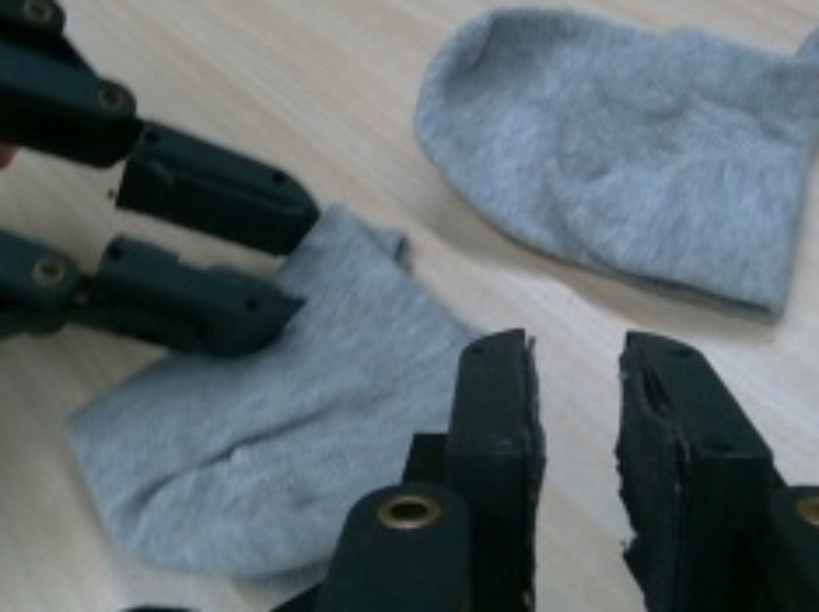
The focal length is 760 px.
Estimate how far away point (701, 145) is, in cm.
18.4
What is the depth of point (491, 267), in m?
0.185
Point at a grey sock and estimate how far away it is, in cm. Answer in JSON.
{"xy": [621, 138], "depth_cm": 18.7}
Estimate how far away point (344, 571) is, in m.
0.061
